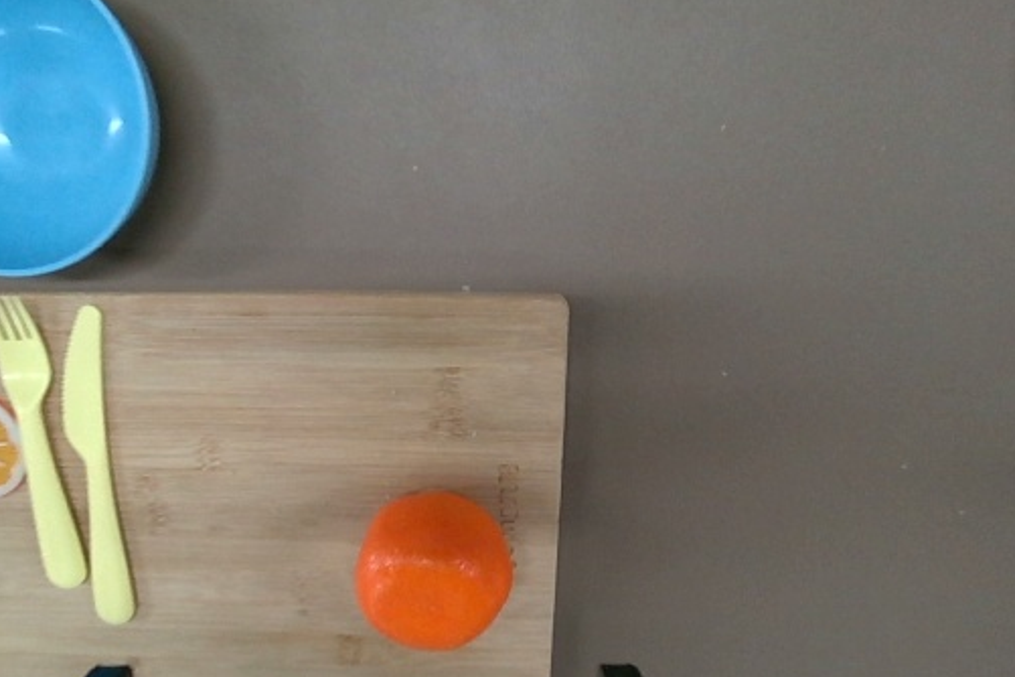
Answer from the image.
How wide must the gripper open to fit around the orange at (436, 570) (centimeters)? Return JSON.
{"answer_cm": 7.0}
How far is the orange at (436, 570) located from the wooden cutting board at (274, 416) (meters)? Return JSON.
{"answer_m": 0.116}
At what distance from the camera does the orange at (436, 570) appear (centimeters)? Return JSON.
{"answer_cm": 34.6}
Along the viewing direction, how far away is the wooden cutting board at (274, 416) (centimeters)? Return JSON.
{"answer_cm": 39.7}
